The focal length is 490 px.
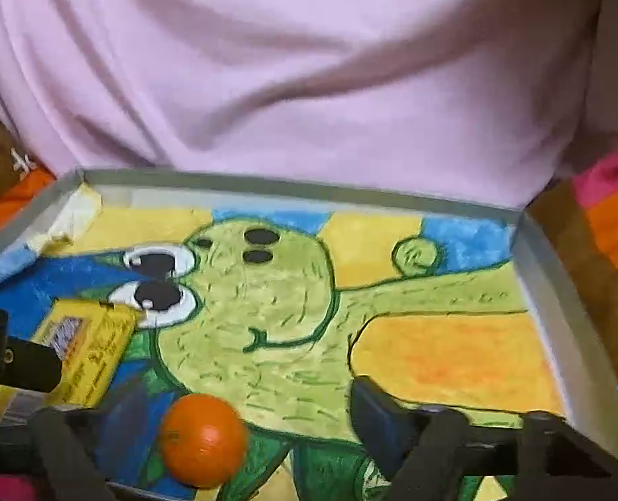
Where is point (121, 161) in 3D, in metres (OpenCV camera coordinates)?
(-0.154, -0.076, 0.389)

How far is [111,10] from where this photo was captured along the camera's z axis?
0.363m

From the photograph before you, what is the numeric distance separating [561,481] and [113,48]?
41.6 centimetres

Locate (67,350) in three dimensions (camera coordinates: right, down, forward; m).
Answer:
(-0.119, 0.050, 0.222)

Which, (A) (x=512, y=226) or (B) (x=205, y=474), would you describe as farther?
(A) (x=512, y=226)

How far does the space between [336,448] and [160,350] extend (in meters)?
0.105

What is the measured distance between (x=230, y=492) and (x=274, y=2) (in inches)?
13.57

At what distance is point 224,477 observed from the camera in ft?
0.563

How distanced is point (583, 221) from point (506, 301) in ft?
0.277

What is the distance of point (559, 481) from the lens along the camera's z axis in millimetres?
65

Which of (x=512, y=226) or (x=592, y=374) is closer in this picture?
(x=592, y=374)

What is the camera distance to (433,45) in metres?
0.380

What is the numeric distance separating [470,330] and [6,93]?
0.401 meters

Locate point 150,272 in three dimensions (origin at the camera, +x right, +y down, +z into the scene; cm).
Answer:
(-10.0, 1.4, 30.5)

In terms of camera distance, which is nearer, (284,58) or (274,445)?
(274,445)

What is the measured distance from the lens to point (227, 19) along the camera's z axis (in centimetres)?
36.1

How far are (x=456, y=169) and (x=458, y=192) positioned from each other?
19 mm

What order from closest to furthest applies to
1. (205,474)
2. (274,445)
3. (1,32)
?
(205,474) → (274,445) → (1,32)

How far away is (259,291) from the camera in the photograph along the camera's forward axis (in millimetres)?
293

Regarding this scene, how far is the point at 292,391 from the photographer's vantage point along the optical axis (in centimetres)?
22.9

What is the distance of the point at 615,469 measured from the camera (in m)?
0.066

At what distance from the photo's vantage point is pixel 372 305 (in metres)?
0.289

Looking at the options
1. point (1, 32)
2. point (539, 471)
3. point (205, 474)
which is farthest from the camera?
point (1, 32)
